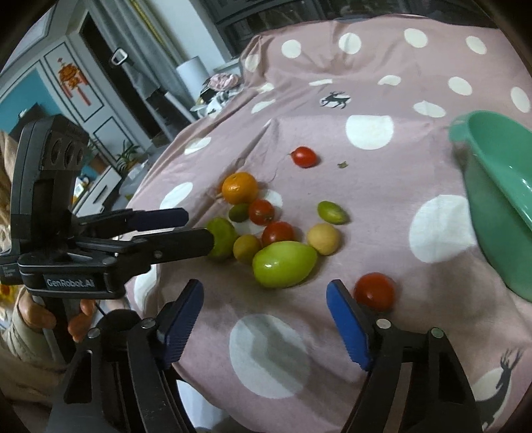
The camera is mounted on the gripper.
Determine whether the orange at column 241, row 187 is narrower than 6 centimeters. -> yes
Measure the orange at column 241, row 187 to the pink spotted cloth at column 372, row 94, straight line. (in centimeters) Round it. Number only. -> 37
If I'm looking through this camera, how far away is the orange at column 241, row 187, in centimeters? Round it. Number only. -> 23
